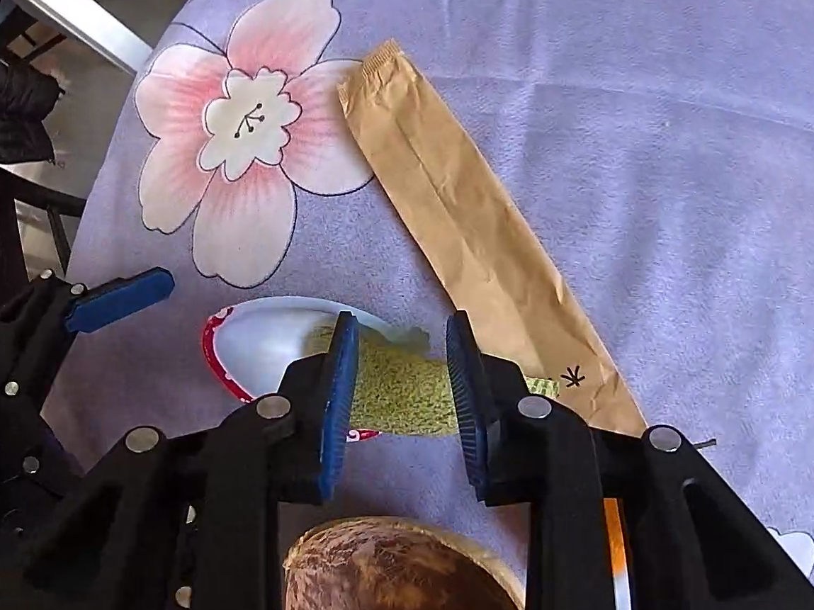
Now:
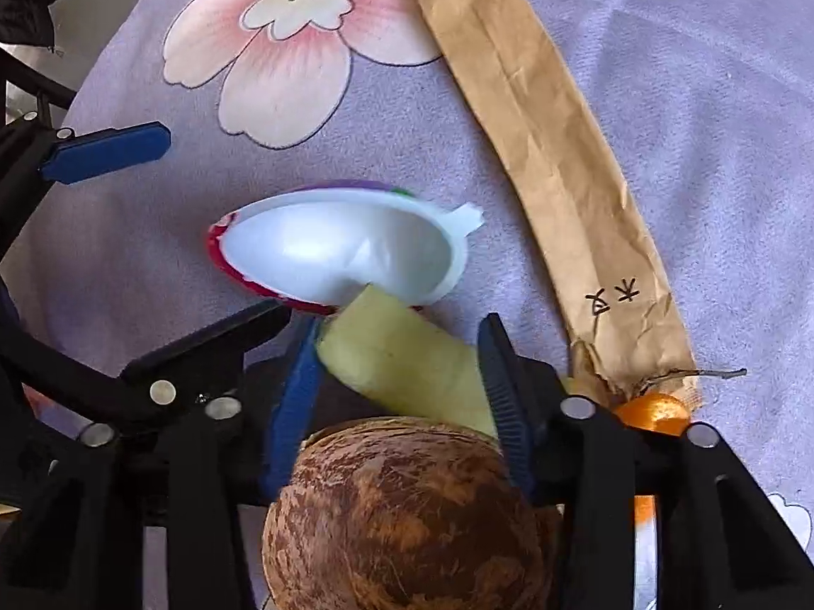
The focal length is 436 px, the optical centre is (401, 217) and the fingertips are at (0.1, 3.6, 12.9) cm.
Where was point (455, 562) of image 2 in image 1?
out of view
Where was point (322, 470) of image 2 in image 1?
[325, 555]
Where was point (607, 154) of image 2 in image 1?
[538, 250]
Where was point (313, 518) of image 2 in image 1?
[327, 592]
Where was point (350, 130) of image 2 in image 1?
[303, 264]
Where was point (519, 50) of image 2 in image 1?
[443, 158]
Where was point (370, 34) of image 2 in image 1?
[307, 165]
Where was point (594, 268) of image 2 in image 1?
[539, 360]
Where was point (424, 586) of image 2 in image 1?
out of view
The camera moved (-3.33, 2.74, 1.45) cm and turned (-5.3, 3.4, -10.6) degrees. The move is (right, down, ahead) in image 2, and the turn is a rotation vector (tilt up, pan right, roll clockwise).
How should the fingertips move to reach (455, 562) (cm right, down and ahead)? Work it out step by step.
Match in image 1: out of view, so can't triangulate
Depth ≈ 11.1 cm
Right of the camera ≈ 1.8 cm
Down from the camera ≈ 11.6 cm
Offset = (right, down, depth) - fingertips = (1.8, 11.6, 11.1) - (0.1, 3.6, 12.9) = (1.7, 8.0, -1.8) cm
If I closed now, would that point be between the fingertips? no
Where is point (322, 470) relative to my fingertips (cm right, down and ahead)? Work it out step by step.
Match in image 1: (325, 555)
Lens distortion: too large to triangulate
Depth ≈ 12.0 cm
Right of the camera ≈ -2.5 cm
Down from the camera ≈ 8.0 cm
Offset = (right, down, depth) - fingertips = (-2.5, 8.0, 12.0) - (0.1, 3.6, 12.9) = (-2.6, 4.4, -0.9) cm
If I closed now, would that point be between the fingertips? no
